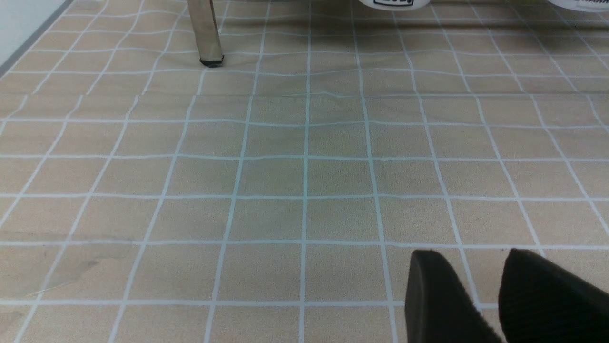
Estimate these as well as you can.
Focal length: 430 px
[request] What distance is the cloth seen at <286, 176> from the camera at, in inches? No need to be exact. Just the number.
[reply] 14
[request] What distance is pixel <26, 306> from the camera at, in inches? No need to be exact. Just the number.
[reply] 10
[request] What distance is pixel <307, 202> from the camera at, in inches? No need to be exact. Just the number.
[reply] 13
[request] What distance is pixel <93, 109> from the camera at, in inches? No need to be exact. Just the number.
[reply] 16
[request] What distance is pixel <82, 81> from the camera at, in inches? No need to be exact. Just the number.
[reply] 18
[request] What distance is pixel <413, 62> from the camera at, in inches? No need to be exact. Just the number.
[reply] 20
